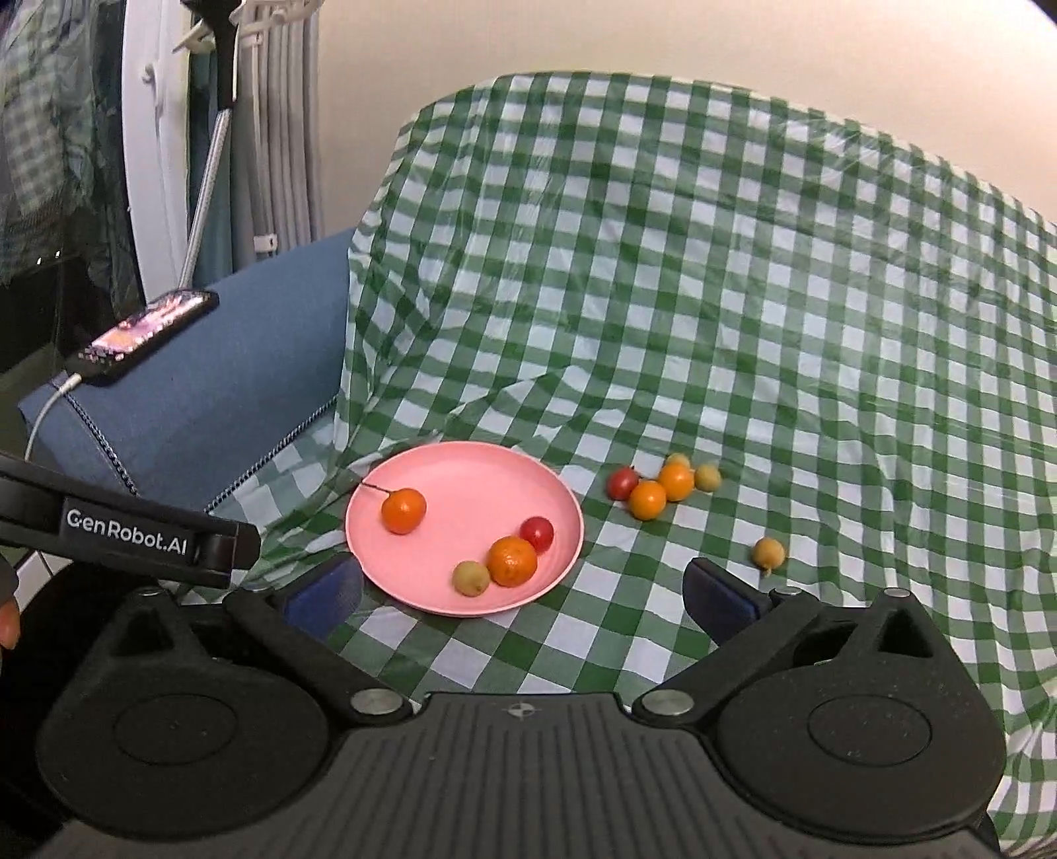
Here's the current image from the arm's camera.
Width across the pink plate, please. (Unit: m) Just the number.
0.197

Width across the orange fruit located at 512,556, please. (Unit: m) Just the number.
0.038

How much distance lies between the pink plate located at 479,487 and the red tomato located at 537,532, point to point? (Unit: m) Just the number.
0.090

What's the camera's distance to the orange fruit located at 512,556? (Unit: m) Just the number.
0.368

quick check: the red tomato located at 537,532 or the pink plate closer to cam?
red tomato

